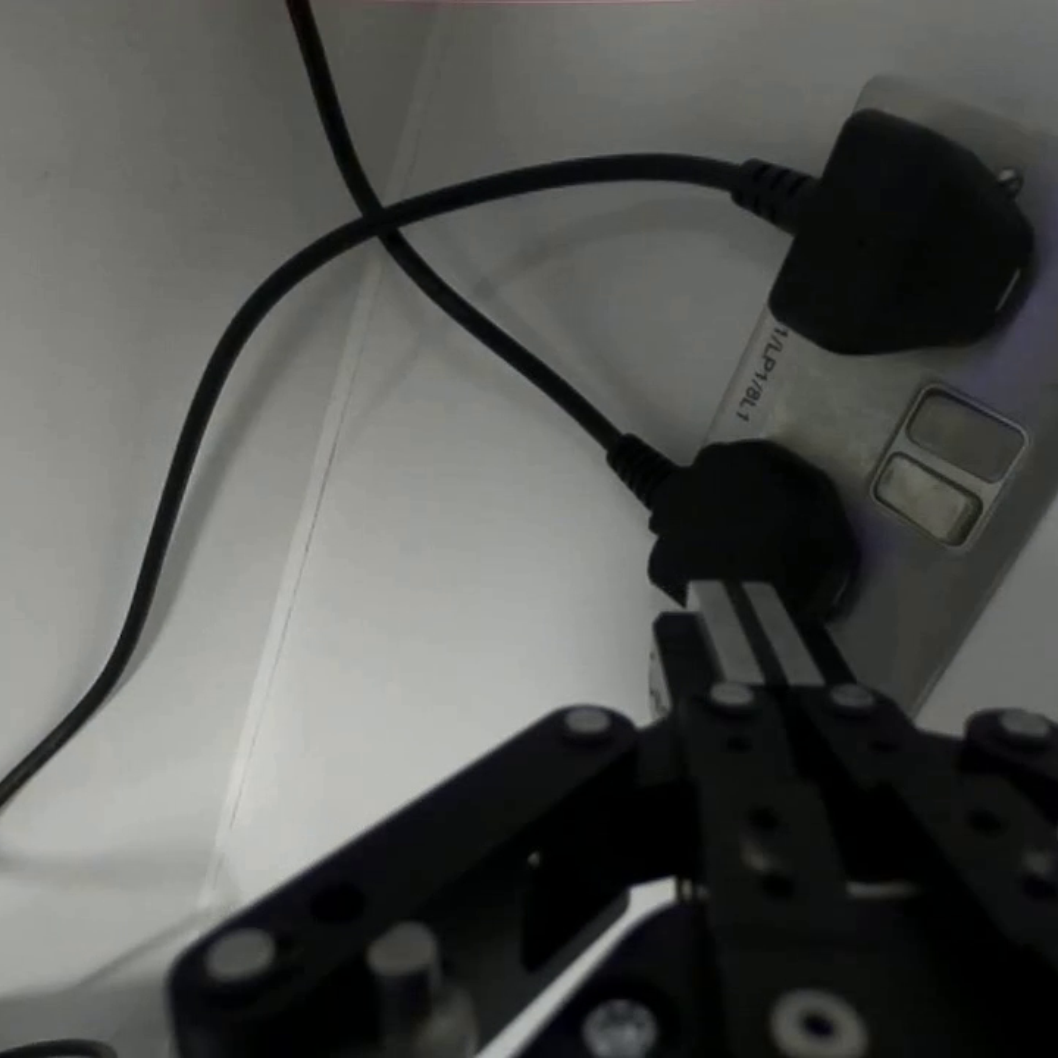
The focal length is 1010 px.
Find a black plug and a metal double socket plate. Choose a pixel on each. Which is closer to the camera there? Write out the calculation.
Black plug: at (913, 237), depth ≈ 21.1 cm
Metal double socket plate: at (945, 431), depth ≈ 23.5 cm
Comparison: 21.1 < 23.5
Answer: black plug
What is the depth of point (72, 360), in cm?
32.3
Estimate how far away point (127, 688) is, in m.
0.415
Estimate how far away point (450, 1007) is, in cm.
9.2
